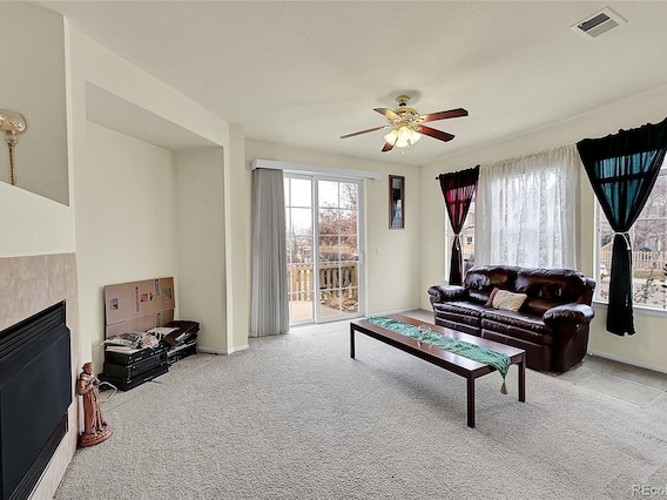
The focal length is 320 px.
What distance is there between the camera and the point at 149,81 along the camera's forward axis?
8.79ft

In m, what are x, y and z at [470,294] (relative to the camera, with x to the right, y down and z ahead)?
(1.85, 0.60, 4.41)

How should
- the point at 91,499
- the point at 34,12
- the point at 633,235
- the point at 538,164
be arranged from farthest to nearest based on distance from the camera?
the point at 538,164 > the point at 633,235 > the point at 34,12 > the point at 91,499

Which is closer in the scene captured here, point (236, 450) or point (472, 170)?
point (236, 450)

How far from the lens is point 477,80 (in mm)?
2776

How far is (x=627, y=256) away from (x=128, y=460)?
4470 millimetres

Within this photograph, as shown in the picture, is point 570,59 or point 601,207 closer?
point 570,59

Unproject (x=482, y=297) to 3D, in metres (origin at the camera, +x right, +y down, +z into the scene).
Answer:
(1.94, 0.62, 4.24)

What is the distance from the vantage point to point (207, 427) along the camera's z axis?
2229mm

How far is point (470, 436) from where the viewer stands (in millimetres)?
2107

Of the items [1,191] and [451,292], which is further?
[451,292]

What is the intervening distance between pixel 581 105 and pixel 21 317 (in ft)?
15.4

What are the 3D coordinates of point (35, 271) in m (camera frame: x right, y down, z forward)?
(-1.41, 0.10, 1.53)

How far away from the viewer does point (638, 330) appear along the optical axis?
3.22 m

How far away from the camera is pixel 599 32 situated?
216 cm

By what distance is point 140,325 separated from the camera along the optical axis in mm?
3420

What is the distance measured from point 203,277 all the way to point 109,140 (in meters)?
1.65

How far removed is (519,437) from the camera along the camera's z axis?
2081 millimetres

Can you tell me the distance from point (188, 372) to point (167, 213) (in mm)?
1798

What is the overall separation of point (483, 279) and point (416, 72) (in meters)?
2.84

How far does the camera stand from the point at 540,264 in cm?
402

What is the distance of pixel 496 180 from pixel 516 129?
72 cm

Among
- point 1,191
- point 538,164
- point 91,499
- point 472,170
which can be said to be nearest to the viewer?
point 1,191
